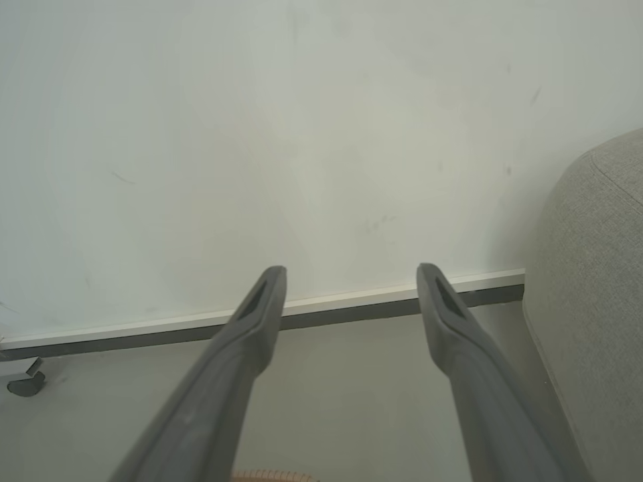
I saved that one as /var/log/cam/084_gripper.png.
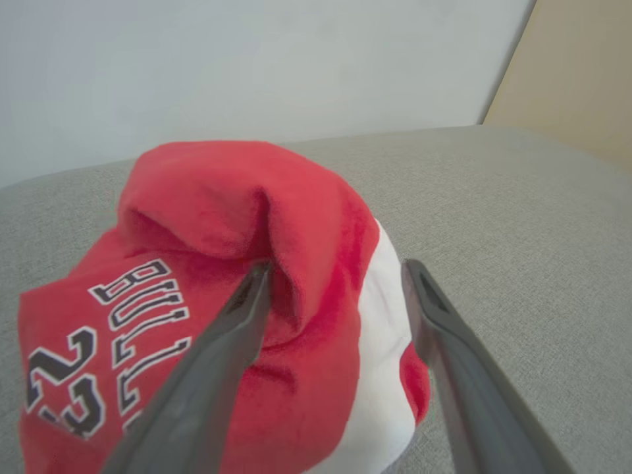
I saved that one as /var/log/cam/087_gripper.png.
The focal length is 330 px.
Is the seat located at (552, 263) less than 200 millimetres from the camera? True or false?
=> False
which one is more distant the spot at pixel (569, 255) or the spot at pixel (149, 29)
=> spot at pixel (149, 29)
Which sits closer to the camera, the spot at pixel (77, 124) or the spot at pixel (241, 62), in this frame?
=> spot at pixel (77, 124)
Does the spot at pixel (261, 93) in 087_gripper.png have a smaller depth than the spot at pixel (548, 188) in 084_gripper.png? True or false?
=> False
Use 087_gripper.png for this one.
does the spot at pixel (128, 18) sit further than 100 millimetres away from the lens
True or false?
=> True
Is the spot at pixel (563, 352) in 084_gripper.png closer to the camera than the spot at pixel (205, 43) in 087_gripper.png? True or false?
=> True
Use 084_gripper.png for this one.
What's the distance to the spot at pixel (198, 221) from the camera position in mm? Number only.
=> 532
